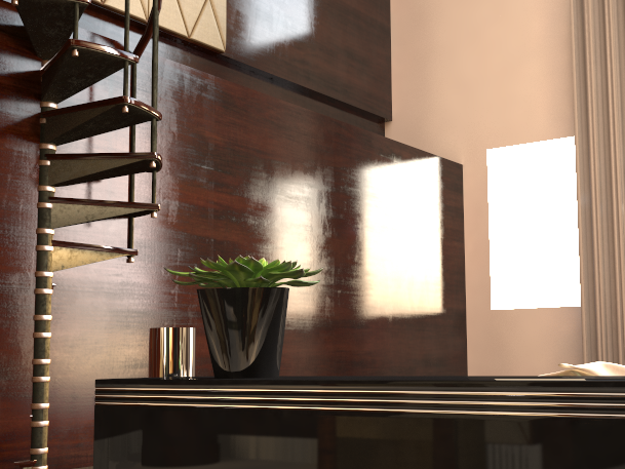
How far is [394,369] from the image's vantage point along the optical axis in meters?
5.52

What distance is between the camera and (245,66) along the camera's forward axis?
5.62 m

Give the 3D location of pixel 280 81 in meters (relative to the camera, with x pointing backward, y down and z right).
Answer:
(-5.93, -0.99, -0.20)

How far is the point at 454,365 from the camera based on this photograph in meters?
6.12

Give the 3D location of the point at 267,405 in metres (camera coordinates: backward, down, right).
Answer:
(-1.35, 0.25, -0.07)

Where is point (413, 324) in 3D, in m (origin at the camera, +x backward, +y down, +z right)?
(-5.74, 0.57, 0.64)

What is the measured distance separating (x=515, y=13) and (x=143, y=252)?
3.57 m

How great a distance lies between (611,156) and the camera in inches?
224

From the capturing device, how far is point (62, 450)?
359 cm

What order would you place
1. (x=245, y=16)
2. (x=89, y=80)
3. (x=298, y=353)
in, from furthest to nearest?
(x=245, y=16), (x=298, y=353), (x=89, y=80)

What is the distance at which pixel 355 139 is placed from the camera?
5402 millimetres

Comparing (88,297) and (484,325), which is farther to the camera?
(484,325)

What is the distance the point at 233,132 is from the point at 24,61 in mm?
1188

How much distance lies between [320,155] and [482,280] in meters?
1.80

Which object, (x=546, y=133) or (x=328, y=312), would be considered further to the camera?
(x=546, y=133)

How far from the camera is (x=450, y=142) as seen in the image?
655 centimetres

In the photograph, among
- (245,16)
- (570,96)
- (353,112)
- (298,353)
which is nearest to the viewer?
(298,353)

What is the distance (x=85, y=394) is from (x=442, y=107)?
12.5 feet

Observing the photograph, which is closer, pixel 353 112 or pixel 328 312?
pixel 328 312

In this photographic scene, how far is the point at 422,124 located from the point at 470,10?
887 mm

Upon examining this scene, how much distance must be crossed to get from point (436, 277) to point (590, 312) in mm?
1024

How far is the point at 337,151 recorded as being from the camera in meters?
5.24

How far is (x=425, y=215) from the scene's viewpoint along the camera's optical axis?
19.6ft
